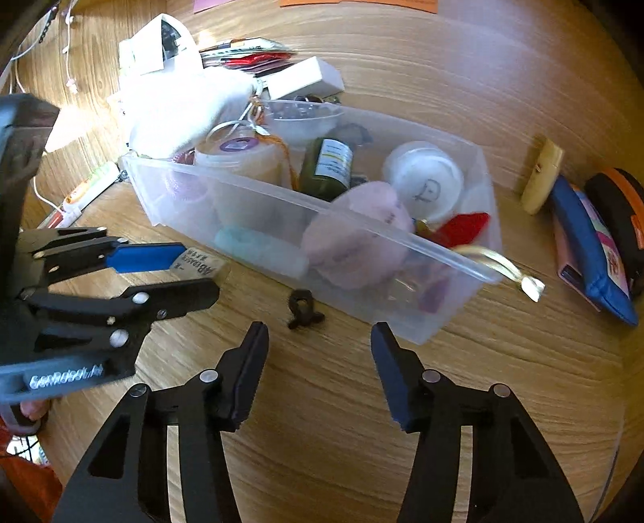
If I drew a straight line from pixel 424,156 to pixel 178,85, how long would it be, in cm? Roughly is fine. 19cm
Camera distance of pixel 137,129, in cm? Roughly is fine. 13cm
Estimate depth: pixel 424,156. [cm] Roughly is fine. 15cm
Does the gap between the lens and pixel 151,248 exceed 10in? no
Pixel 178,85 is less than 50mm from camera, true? no
